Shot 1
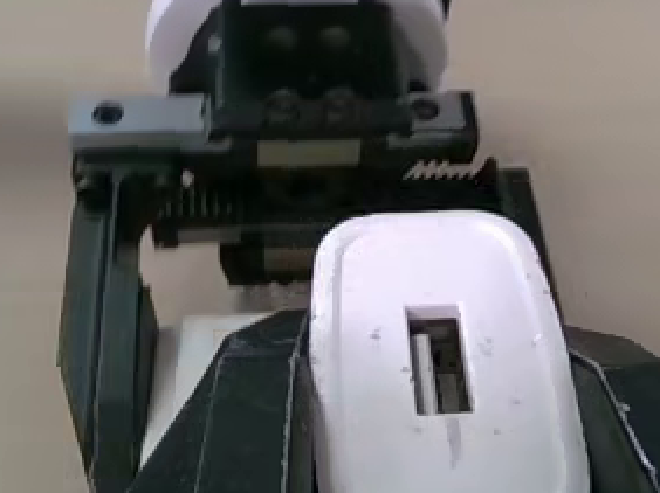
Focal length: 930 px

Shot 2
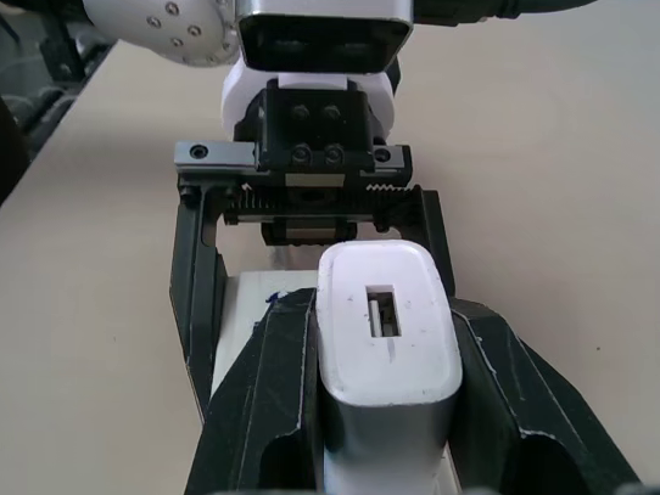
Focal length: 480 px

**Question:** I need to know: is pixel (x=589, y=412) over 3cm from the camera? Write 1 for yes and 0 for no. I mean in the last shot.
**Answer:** 1

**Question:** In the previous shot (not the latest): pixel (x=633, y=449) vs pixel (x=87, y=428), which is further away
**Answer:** pixel (x=87, y=428)

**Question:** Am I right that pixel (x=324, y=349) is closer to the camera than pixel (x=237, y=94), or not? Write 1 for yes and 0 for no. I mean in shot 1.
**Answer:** 1

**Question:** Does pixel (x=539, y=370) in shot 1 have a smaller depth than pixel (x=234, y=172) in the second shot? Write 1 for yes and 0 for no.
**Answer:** 1

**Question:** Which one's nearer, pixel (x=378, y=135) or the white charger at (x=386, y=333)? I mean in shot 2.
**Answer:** the white charger at (x=386, y=333)

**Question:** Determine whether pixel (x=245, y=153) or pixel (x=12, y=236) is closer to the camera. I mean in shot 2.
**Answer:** pixel (x=245, y=153)

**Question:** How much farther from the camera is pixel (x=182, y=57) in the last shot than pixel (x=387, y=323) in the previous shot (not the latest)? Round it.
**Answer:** 14cm

